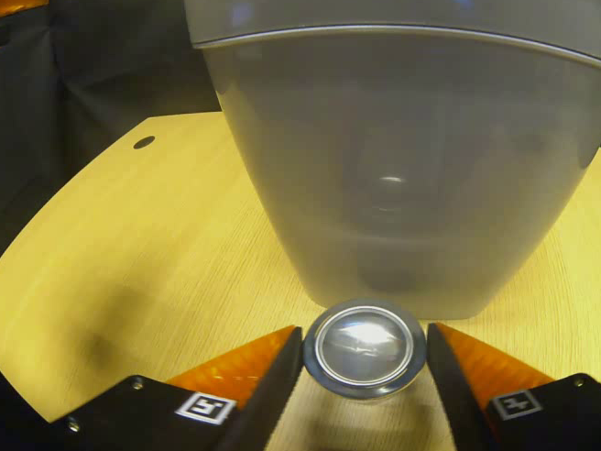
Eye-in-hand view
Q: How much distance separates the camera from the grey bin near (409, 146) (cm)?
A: Somewhere near 9.1 centimetres.
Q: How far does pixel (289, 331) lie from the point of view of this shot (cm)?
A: Estimated at 14.9 centimetres.
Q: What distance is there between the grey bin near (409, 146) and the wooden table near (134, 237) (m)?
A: ~0.385 metres
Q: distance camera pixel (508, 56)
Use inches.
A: About 2.1 inches.
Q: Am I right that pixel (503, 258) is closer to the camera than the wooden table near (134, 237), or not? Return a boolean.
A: true
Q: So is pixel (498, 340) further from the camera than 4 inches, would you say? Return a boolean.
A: true
